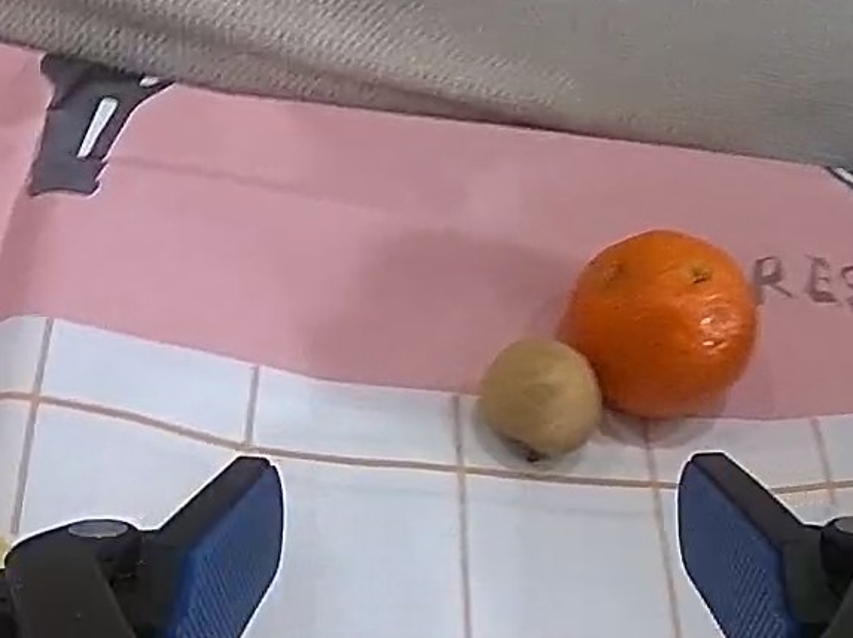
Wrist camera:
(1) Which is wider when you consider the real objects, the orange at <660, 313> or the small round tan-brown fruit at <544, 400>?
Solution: the orange
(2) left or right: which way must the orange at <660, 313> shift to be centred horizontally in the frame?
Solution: left
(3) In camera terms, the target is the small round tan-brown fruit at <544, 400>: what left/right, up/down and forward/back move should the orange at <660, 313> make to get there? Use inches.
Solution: left by 1.1 inches / down by 0.7 inches / back by 0.4 inches
